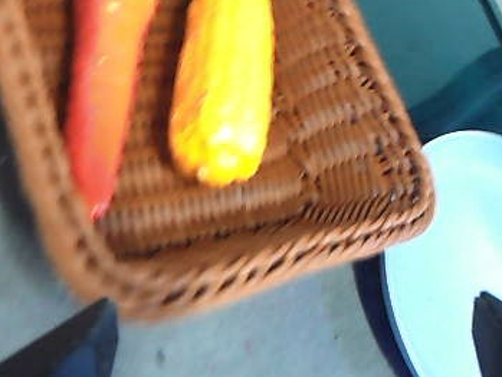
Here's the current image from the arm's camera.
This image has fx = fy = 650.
If the arm is centered on the corn and needs to be centered on the carrot, does it move right or left in the camera view?
Answer: left
Which side of the carrot, right or left as the camera sees it, would you poke so that it slides closer to the corn?
Answer: left
